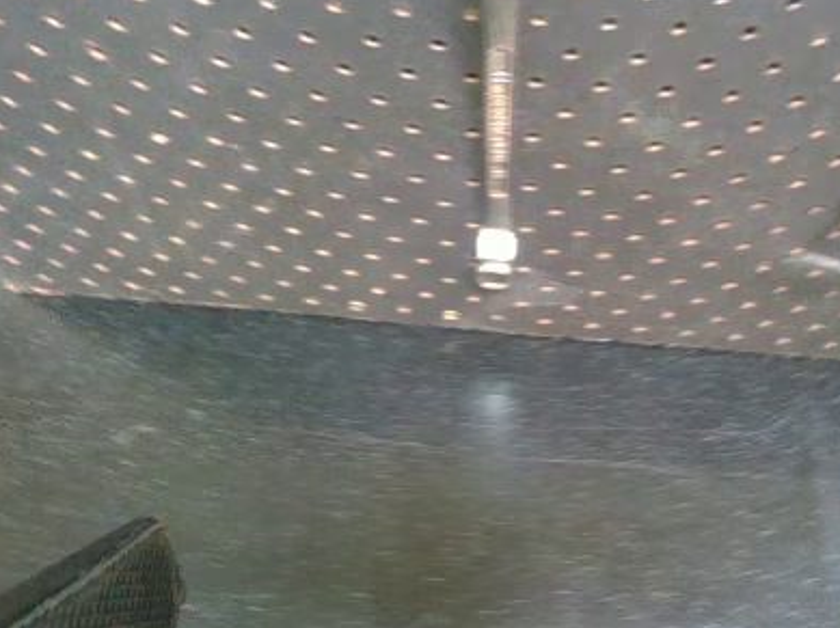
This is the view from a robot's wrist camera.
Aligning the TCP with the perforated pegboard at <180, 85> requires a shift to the left.
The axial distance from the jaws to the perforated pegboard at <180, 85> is 22.8 cm.
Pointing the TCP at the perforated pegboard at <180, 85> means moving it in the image up.
